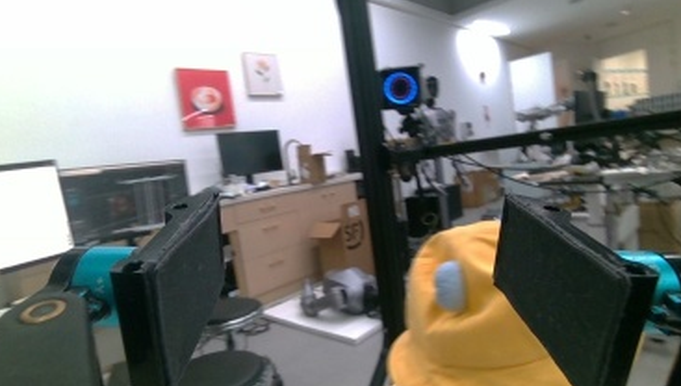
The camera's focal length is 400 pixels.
How far away does the hat seen at (474,347) sit from the point where this was shot (m)?
=> The depth is 0.32 m.
How far is the point at (472,90) from the hat seen at (474,347) (m)?
=> Best guess: 6.56 m.
The point at (225,19) vs the point at (472,90): is the first one nearer the camera?
=> yes
Checking: how far is the point at (225,19) from the point at (169,26) (m)?
=> About 0.57 m apart.
farther from camera: the point at (349,149) than the point at (325,219)?
=> yes
Let me know the depth of the point at (169,26). In m, please.
=> The depth is 3.24 m.
